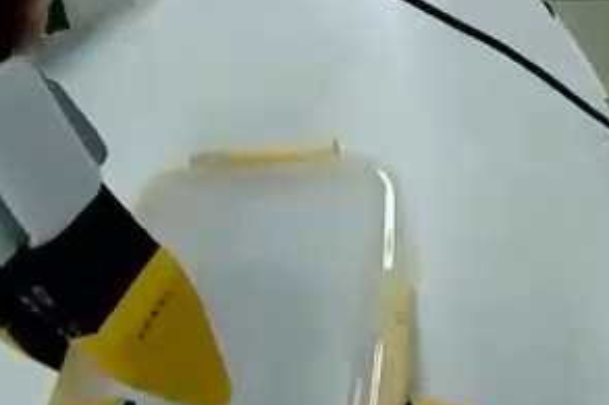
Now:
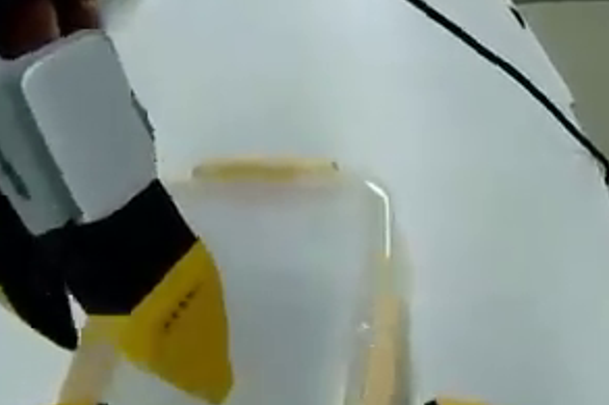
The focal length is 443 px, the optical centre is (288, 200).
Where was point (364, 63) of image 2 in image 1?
[385, 50]
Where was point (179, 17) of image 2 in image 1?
[199, 10]
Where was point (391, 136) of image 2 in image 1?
[412, 122]
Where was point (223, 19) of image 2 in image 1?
[243, 11]
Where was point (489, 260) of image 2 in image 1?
[514, 252]
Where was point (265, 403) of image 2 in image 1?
[271, 401]
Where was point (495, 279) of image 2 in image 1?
[520, 272]
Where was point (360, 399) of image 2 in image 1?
[372, 399]
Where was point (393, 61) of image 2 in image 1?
[415, 48]
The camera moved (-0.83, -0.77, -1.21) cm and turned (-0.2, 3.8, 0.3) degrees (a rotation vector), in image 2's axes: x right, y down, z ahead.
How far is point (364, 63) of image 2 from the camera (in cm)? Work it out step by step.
In image 1: (385, 50)
Lens distortion: too large to triangulate
Depth by eye ≈ 33.8 cm
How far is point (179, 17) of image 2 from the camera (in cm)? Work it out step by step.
In image 1: (199, 10)
Lens distortion: too large to triangulate
Depth by eye ≈ 49.1 cm
